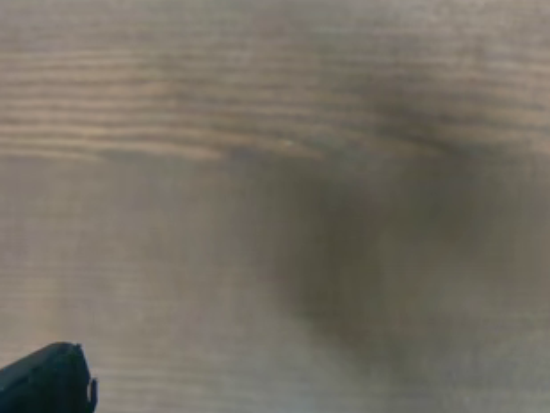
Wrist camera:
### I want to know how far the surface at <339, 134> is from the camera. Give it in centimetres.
35.1 centimetres

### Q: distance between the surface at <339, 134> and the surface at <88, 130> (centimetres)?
15.9 centimetres

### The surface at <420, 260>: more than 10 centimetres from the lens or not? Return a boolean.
True

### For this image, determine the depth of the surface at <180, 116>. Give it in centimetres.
37.7 centimetres

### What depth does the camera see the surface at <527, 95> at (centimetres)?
33.4 centimetres

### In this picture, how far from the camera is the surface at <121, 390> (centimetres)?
32.4 centimetres

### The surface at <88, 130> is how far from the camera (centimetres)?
38.7 centimetres

